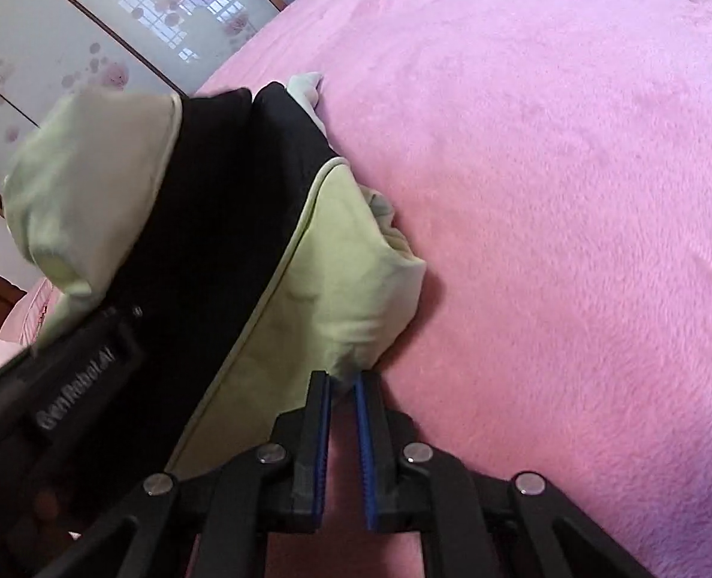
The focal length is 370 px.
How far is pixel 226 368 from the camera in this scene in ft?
0.384

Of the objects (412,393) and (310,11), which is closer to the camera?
(412,393)

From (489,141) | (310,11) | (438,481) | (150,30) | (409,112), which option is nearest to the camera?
(438,481)

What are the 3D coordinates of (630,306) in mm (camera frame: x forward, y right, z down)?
(64, 60, 4)

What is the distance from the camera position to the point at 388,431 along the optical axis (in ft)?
0.271

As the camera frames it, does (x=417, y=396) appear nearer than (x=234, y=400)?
Yes

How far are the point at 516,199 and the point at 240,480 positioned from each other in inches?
3.85

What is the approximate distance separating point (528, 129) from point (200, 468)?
0.159 m

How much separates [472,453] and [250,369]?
76 mm

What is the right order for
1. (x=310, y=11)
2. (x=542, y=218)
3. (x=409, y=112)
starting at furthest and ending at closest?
(x=310, y=11) > (x=409, y=112) > (x=542, y=218)

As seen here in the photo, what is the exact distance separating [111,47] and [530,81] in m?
2.174

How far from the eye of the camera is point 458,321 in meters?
0.090

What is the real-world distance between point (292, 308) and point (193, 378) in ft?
0.148

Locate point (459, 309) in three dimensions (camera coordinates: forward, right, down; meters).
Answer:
(0.091, 0.027, 0.005)

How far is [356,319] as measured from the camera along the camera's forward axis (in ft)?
0.340

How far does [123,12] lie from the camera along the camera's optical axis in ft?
3.956

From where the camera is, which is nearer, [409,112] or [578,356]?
[578,356]

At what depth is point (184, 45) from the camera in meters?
1.475

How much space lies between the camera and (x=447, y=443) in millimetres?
78

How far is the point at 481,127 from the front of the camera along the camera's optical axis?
0.379 feet

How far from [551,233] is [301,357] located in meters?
0.082

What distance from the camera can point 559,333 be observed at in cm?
7.2

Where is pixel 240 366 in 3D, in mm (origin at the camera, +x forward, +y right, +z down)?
(118, -39, 26)
